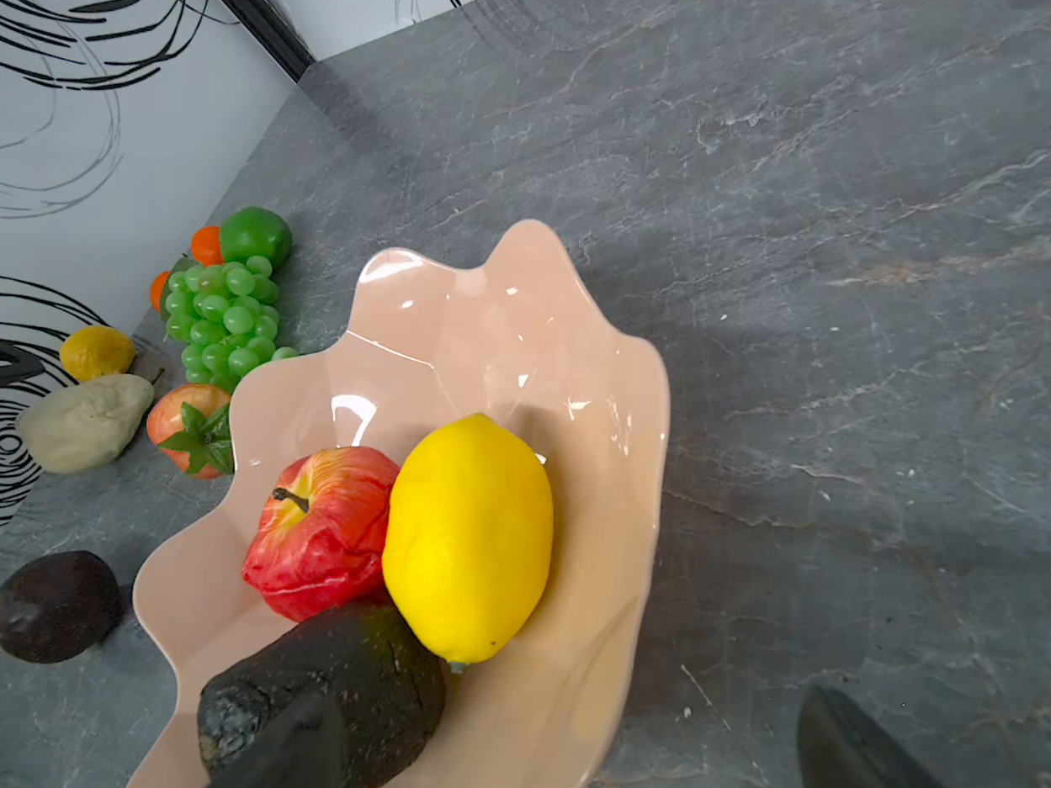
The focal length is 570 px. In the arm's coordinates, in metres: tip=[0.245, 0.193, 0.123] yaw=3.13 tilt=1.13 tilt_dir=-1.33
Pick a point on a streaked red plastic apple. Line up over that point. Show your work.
Streaked red plastic apple: pixel (313, 563)
Where the gripper would land: (731, 758)
Error right in the picture ~ -0.126 m
Error up in the picture ~ 0.059 m
Picture right, in the arm's axes = (cos(yaw), sin(yaw)) = (cos(3.13), sin(3.13)) = (-1.000, 0.012)
Picture up, in the arm's axes = (-sin(yaw), cos(yaw)) = (-0.012, -1.000)
Move = error right * picture right + error up * picture up = -0.126 * (-1.000, 0.012) + 0.059 * (-0.012, -1.000) = (0.125, -0.061) m
Target = tip + move = (0.245, 0.193) + (0.125, -0.061) = (0.370, 0.132) m
Distance to move = sqrt(0.125**2 + (-0.061)**2) = 0.139 m
Lined up already (within 0.02 m)? 0.139 >= 0.02, so no
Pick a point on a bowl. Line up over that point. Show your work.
Bowl: pixel (493, 340)
Where the gripper would land: (731, 758)
Error right in the picture ~ -0.077 m
Error up in the picture ~ 0.162 m
Picture right, in the arm's axes = (cos(yaw), sin(yaw)) = (cos(3.13), sin(3.13)) = (-1.000, 0.012)
Picture up, in the arm's axes = (-sin(yaw), cos(yaw)) = (-0.012, -1.000)
Move = error right * picture right + error up * picture up = -0.077 * (-1.000, 0.012) + 0.162 * (-0.012, -1.000) = (0.075, -0.163) m
Target = tip + move = (0.245, 0.193) + (0.075, -0.163) = (0.320, 0.030) m
Distance to move = sqrt(0.075**2 + (-0.163)**2) = 0.179 m
Lined up already (within 0.02 m)? 0.179 >= 0.02, so no
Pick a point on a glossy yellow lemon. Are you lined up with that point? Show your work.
Glossy yellow lemon: pixel (470, 500)
Where the gripper would land: (731, 758)
Error right in the picture ~ -0.062 m
Error up in the picture ~ 0.070 m
Picture right, in the arm's axes = (cos(yaw), sin(yaw)) = (cos(3.13), sin(3.13)) = (-1.000, 0.012)
Picture up, in the arm's axes = (-sin(yaw), cos(yaw)) = (-0.012, -1.000)
Move = error right * picture right + error up * picture up = -0.062 * (-1.000, 0.012) + 0.070 * (-0.012, -1.000) = (0.061, -0.071) m
Target = tip + move = (0.245, 0.193) + (0.061, -0.071) = (0.306, 0.122) m
Distance to move = sqrt(0.061**2 + (-0.071)**2) = 0.094 m
Lined up (within 0.02 m)? 0.094 >= 0.02, so no
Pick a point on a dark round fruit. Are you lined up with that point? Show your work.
Dark round fruit: pixel (55, 609)
Where the gripper would land: (731, 758)
Error right in the picture ~ -0.383 m
Error up in the picture ~ 0.084 m
Picture right, in the arm's axes = (cos(yaw), sin(yaw)) = (cos(3.13), sin(3.13)) = (-1.000, 0.012)
Picture up, in the arm's axes = (-sin(yaw), cos(yaw)) = (-0.012, -1.000)
Move = error right * picture right + error up * picture up = -0.383 * (-1.000, 0.012) + 0.084 * (-0.012, -1.000) = (0.382, -0.089) m
Target = tip + move = (0.245, 0.193) + (0.382, -0.089) = (0.627, 0.104) m
Distance to move = sqrt(0.382**2 + (-0.089)**2) = 0.392 m
Lined up (within 0.02 m)? 0.392 >= 0.02, so no
